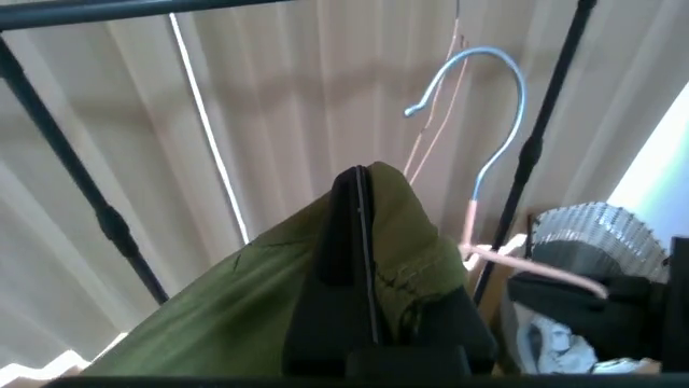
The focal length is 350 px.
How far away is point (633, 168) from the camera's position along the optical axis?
130.8cm

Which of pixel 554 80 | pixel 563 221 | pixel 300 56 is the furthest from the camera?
pixel 563 221

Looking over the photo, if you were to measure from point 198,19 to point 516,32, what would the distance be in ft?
2.247

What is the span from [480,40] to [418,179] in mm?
393

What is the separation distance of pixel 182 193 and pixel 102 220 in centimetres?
40.3

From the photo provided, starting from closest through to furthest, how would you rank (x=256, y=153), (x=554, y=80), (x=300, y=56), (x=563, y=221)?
(x=554, y=80) < (x=300, y=56) < (x=256, y=153) < (x=563, y=221)

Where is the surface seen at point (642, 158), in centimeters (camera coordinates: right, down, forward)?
(109.1, -11.4, 126.8)

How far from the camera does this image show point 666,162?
1.186m

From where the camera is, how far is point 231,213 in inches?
36.31

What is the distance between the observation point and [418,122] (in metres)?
0.907

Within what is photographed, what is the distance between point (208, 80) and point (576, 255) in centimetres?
121.8

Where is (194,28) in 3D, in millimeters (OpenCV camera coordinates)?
(-258, -287, 625)

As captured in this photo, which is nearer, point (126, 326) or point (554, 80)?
point (554, 80)

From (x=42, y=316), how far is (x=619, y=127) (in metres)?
1.870

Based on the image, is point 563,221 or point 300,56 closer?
point 300,56

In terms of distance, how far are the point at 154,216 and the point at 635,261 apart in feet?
4.293

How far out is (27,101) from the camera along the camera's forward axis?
0.385 m

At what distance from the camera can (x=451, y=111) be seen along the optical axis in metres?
0.897

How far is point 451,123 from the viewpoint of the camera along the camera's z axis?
36.32 inches

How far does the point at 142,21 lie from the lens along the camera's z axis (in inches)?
23.89

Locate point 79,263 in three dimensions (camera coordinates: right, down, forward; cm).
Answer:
(-69.5, 19.4, 93.5)

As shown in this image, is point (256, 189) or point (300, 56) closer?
point (300, 56)

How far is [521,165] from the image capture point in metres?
0.658
